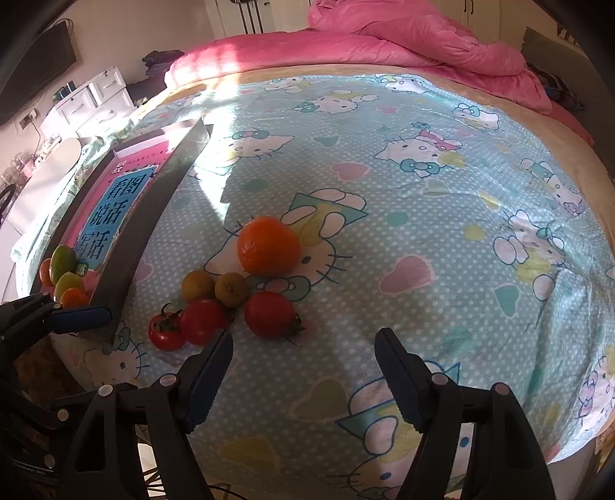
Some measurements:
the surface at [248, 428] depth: 109 millimeters.
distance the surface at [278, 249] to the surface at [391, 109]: 287 millimeters.
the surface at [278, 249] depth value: 145 millimeters.
